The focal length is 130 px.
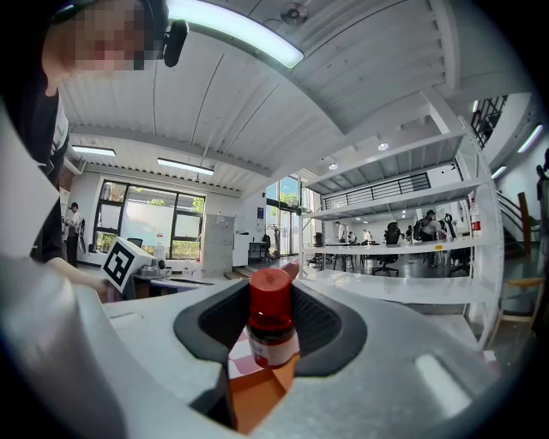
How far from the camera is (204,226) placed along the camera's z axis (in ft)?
11.421

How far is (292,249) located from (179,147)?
5.599 meters

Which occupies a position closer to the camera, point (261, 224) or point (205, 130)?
point (205, 130)

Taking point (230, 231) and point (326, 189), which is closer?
point (326, 189)

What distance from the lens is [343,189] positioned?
174.1 centimetres

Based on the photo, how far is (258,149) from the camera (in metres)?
2.408

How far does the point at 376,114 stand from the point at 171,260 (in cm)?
545.4

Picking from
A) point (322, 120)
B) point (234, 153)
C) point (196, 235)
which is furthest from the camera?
point (196, 235)

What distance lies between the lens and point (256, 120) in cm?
170.4

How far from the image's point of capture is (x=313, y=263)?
390.7 cm

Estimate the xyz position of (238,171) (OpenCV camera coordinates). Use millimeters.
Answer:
(-894, -1193, 3234)

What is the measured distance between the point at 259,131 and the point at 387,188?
6.049 m

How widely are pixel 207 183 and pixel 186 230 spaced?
166.1cm

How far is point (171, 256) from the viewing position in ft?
10.743

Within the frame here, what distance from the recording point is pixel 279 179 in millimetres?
3124

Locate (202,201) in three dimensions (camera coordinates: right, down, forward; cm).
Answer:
(-237.6, -50.1, 412.5)

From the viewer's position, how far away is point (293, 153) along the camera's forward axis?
8.208ft

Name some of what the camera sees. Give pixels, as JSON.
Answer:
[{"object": "bottle", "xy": [272, 330]}]
